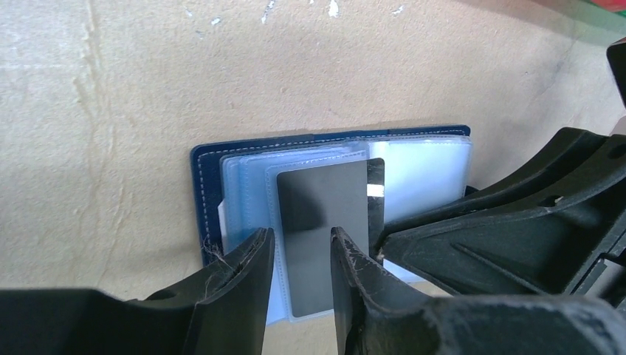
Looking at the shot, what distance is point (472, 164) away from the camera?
8.54 inches

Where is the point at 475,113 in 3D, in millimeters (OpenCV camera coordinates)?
(102, -43, 204)

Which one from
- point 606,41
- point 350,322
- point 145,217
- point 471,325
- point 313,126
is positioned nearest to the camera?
point 471,325

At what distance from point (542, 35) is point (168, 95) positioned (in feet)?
0.771

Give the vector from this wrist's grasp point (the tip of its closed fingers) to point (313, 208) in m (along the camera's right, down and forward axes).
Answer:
(0.006, -0.012, 0.006)

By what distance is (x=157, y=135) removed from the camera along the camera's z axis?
0.127 meters

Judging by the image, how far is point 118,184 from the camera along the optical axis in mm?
126

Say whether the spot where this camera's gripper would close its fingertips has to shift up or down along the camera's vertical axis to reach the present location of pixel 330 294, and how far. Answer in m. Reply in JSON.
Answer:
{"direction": "down", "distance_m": 0.038}

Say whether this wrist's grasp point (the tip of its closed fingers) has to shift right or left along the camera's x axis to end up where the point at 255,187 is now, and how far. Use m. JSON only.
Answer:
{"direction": "left", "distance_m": 0.020}

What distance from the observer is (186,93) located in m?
0.127

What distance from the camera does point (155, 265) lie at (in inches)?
5.62

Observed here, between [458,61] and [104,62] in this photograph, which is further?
[458,61]

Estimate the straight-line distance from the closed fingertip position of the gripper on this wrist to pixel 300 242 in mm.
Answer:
11

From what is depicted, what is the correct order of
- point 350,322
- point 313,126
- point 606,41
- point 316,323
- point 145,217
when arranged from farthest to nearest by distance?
point 606,41
point 316,323
point 313,126
point 145,217
point 350,322

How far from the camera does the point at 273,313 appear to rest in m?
0.166

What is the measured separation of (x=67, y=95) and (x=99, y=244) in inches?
2.34

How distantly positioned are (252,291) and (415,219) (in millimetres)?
110

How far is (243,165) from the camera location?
0.452ft

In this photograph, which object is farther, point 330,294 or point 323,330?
point 323,330

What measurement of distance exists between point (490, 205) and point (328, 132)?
9.5cm

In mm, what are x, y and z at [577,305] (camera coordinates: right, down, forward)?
(27, 13, 33)

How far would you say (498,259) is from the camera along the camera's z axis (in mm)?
156

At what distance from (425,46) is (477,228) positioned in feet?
0.327

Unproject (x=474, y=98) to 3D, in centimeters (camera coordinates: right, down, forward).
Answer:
(9.9, -5.2, 19.9)

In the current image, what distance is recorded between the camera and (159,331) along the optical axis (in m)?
0.046

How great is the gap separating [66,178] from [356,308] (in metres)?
0.118

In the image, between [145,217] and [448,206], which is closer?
[145,217]
